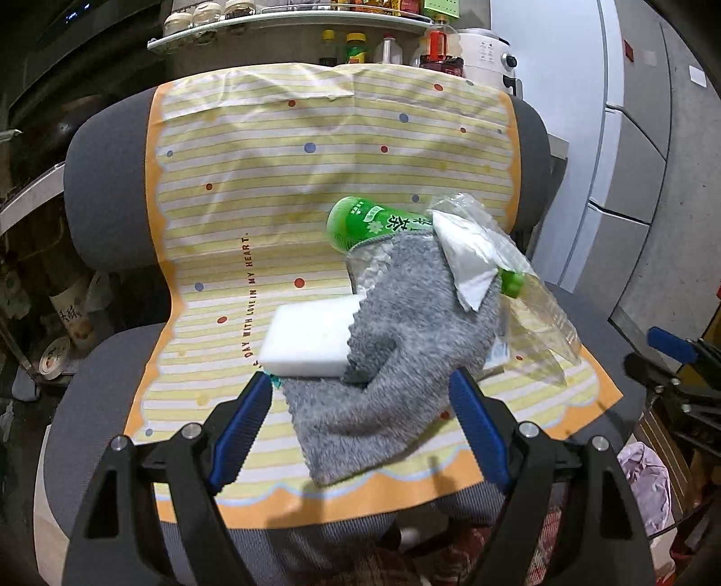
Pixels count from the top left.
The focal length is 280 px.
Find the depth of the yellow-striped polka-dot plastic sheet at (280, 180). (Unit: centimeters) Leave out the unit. 32.1
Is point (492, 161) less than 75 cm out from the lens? Yes
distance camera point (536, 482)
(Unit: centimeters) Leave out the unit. 4.8
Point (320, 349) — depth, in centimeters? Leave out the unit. 22.4
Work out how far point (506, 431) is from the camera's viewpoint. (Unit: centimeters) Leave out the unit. 7.0
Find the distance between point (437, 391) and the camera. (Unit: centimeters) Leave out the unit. 17.5
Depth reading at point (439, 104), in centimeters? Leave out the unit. 32.4
